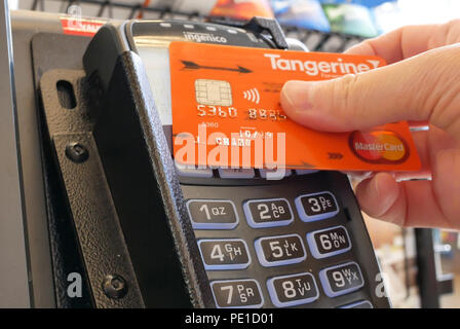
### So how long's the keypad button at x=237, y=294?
1.6 centimetres

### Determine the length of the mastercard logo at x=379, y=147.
2.2 centimetres

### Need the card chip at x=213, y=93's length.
1.3 centimetres

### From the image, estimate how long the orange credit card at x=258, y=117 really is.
8.8 centimetres

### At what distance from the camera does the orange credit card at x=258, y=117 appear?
25.9 centimetres

